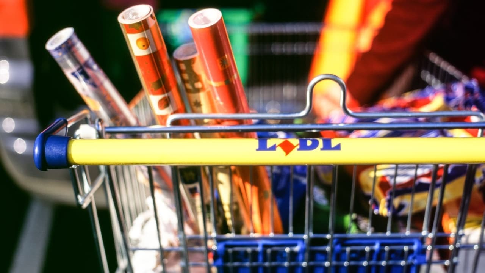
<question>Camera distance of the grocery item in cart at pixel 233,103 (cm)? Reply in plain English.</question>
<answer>From where the picture was taken, the grocery item in cart at pixel 233,103 is about 81.5cm away.</answer>
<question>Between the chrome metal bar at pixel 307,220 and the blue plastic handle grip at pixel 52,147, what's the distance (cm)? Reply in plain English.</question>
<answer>The chrome metal bar at pixel 307,220 and the blue plastic handle grip at pixel 52,147 are 32.2cm apart.</answer>
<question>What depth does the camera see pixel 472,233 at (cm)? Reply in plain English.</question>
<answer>Pixel 472,233 sits 89.4cm from the camera.</answer>
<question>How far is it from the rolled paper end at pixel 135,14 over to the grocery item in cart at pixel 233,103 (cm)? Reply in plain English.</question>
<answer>From the rolled paper end at pixel 135,14 to the grocery item in cart at pixel 233,103 it is 16.1cm.</answer>
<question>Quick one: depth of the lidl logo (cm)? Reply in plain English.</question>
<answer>The depth of the lidl logo is 73.3cm.</answer>
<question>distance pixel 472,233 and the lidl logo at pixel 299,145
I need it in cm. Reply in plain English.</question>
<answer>A straight line from pixel 472,233 to the lidl logo at pixel 299,145 would be 32.3cm long.</answer>
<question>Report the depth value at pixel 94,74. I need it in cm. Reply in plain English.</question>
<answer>Relative to the camera, pixel 94,74 sits at a depth of 82.2cm.</answer>
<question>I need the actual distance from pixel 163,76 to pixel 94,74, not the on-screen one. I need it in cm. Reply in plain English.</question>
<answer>distance from pixel 163,76 to pixel 94,74 is roughly 8.8cm</answer>
